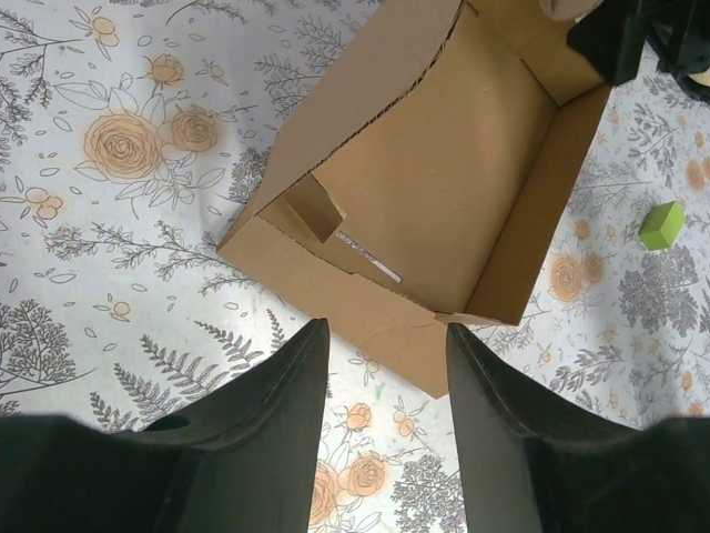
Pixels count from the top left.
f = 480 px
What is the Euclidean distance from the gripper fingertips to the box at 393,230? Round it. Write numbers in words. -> Twenty-one centimetres
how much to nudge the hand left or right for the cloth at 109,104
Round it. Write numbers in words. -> Left: sixteen centimetres
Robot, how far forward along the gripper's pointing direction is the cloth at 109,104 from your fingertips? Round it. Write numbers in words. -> Sixteen centimetres
